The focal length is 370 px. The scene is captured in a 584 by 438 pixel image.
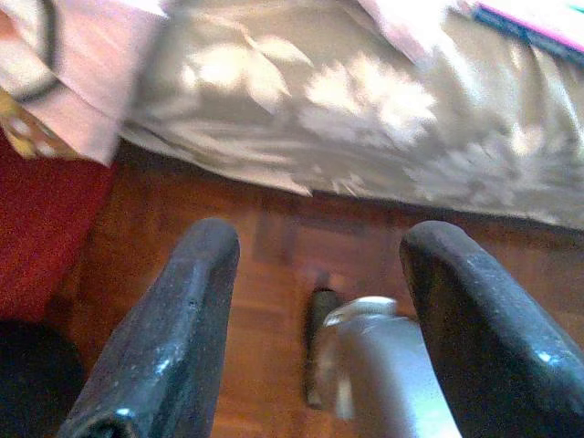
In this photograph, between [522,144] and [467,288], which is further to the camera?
[522,144]

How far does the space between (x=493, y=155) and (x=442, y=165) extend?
0.045 metres

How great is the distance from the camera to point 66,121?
0.964ft

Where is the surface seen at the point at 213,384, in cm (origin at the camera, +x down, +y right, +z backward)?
(3.4, -1.7, -7.5)

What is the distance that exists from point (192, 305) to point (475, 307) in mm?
50

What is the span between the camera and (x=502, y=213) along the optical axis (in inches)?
17.90

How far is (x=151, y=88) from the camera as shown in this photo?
11.55 inches

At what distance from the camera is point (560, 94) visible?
0.886 ft

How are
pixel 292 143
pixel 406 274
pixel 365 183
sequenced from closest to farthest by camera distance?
pixel 406 274, pixel 292 143, pixel 365 183

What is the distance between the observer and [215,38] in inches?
10.70

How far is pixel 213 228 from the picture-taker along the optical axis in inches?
3.64

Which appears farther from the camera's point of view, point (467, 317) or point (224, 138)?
point (224, 138)

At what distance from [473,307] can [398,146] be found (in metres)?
0.277

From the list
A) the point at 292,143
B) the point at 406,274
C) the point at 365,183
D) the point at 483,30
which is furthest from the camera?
the point at 365,183

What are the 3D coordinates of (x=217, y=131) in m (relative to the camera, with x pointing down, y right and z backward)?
(-0.083, -0.074, -0.349)

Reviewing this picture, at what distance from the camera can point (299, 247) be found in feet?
2.277

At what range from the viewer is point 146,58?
273mm

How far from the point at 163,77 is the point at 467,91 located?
231 mm

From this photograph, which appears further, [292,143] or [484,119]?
[292,143]

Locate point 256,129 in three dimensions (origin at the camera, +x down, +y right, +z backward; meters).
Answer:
(-0.082, -0.036, -0.336)

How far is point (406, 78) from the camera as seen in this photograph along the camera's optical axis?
0.274 metres

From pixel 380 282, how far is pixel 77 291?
571 mm

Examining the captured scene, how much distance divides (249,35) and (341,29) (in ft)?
0.221
